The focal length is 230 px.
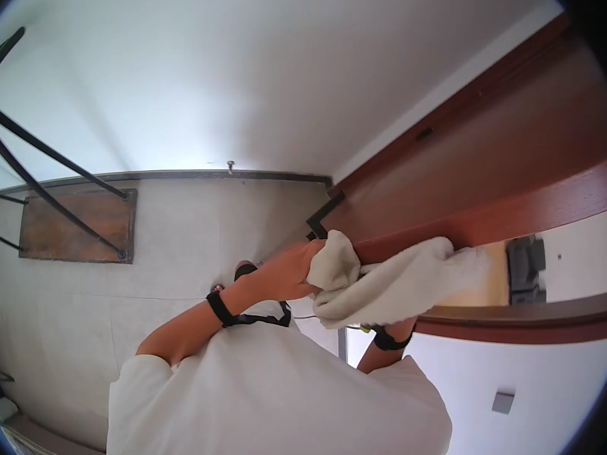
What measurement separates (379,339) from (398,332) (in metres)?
0.041

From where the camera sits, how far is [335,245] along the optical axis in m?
0.361

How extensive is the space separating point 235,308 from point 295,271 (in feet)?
0.389

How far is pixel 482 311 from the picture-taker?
65.0cm

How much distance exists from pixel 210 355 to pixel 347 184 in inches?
52.57

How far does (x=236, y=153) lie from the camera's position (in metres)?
1.284

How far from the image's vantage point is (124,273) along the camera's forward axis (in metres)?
1.096

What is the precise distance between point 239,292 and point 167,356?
0.176 m

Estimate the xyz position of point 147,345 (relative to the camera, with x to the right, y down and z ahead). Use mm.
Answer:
(-264, 204, 295)

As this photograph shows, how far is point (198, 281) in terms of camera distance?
1.244m

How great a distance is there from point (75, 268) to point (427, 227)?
185.2 centimetres

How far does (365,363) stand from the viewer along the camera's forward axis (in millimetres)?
371

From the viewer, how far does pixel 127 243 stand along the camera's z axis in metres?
1.118

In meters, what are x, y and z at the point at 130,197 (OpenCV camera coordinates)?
(-1.077, -0.192, 1.162)

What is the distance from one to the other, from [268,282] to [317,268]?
8.4 centimetres

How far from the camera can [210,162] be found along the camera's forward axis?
1.267 metres

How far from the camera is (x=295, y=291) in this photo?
1.251ft

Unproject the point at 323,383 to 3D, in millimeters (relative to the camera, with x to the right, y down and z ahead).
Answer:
(30, 200, 251)
